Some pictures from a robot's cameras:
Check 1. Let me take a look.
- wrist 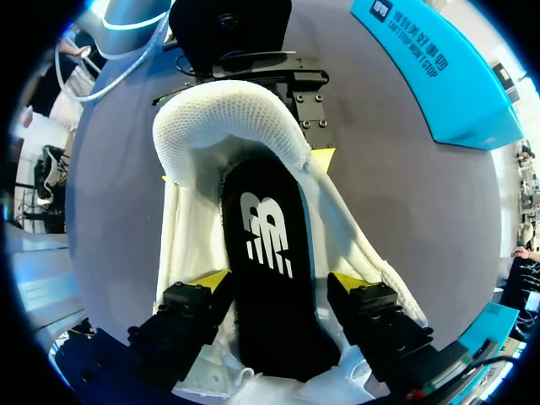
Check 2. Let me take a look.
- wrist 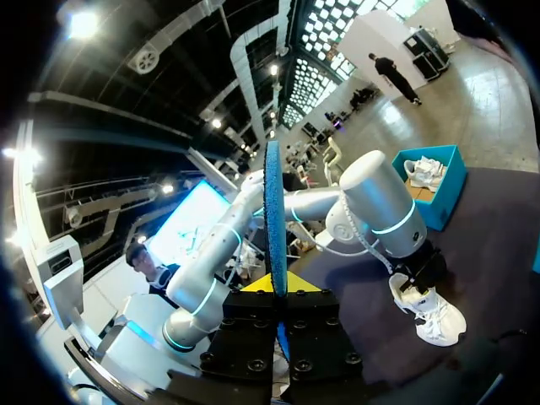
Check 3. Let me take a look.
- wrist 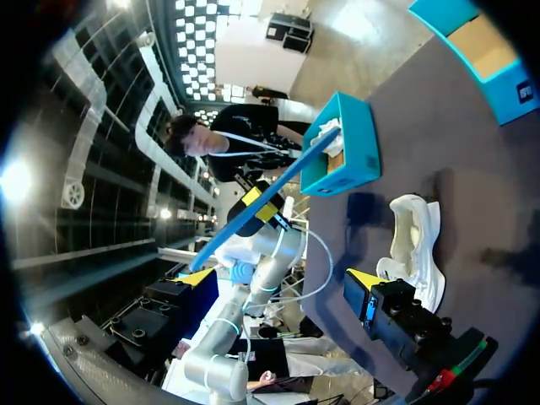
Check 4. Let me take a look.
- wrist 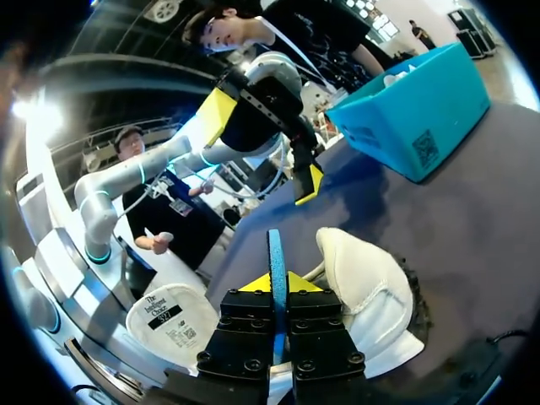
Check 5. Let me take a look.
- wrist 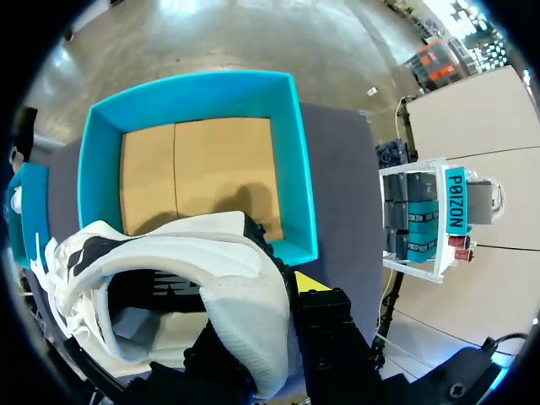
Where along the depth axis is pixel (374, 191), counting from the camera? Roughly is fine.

46 centimetres

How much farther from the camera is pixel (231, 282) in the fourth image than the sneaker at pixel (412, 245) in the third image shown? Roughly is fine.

12 centimetres

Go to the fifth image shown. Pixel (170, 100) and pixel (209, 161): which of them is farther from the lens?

pixel (209, 161)

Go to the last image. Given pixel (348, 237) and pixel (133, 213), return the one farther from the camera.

pixel (348, 237)

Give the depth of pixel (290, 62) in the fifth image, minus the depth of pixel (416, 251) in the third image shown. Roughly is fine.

100 centimetres

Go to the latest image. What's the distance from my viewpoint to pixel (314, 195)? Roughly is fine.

40 centimetres

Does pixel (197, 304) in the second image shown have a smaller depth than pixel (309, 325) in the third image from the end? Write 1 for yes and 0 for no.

1

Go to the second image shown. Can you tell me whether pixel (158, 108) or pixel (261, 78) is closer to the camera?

pixel (158, 108)

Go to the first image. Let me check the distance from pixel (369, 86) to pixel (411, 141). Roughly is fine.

9 centimetres

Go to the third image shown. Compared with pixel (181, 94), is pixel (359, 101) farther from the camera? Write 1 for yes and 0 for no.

0

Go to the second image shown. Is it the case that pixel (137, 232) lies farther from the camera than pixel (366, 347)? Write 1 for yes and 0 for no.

1

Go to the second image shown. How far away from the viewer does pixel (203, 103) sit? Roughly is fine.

514 centimetres

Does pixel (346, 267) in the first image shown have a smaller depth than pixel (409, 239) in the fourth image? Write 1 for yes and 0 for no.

1

